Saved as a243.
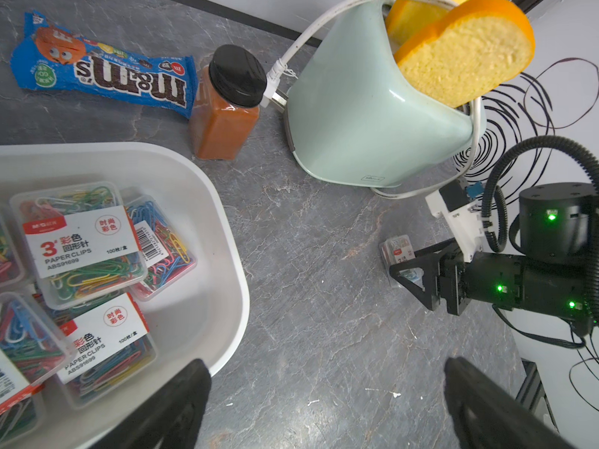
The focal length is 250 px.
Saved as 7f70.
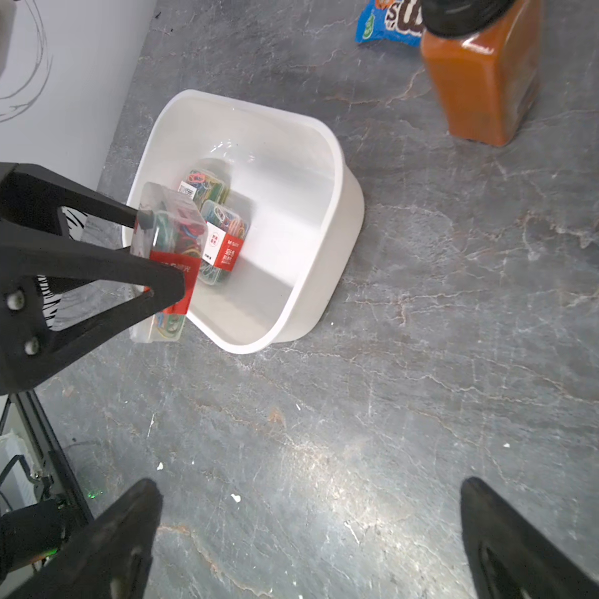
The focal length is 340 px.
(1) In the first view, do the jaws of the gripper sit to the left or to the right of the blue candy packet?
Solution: right
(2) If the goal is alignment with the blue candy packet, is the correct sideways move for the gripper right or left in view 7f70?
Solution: right
